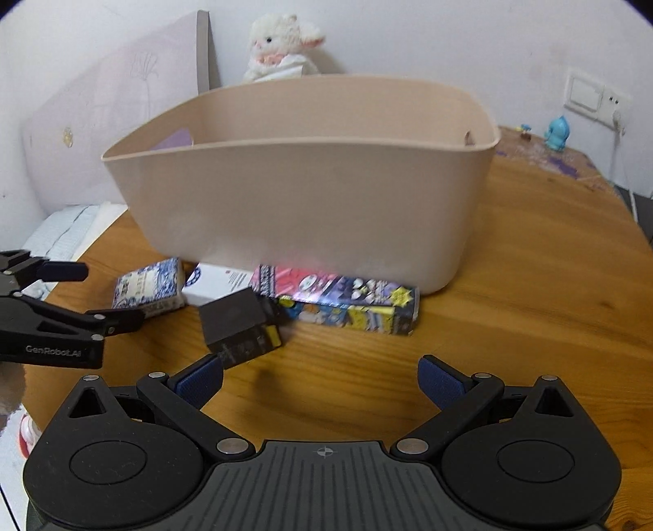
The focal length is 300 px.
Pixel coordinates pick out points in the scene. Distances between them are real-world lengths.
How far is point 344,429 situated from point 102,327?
0.537ft

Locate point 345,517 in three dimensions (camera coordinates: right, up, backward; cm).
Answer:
(0.3, -3.7, -3.9)

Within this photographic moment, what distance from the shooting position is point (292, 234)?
18.1 centimetres

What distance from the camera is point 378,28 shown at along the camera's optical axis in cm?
42.7

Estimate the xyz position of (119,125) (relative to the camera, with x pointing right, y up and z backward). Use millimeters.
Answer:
(-627, 495, -678)

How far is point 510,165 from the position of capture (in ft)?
1.172

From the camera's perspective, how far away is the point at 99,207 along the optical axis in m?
0.942

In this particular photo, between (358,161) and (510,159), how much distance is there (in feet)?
1.250

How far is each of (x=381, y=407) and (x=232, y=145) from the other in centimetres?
16.4

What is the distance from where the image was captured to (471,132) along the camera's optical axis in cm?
19.3

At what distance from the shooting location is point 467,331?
19.2cm

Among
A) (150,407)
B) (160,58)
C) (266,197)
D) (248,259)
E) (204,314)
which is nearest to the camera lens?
(150,407)

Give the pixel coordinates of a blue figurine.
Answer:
(557, 133)

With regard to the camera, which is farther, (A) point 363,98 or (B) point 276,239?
(A) point 363,98

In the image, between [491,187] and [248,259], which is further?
[491,187]

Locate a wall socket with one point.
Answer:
[596,98]

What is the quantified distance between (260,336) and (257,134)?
26.5cm

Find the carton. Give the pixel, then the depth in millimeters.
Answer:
[343, 300], 190 millimeters

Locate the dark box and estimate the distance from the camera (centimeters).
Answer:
[239,323], 17.6 centimeters

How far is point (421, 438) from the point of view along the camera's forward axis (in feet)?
0.200

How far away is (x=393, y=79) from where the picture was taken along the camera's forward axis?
25.0 cm
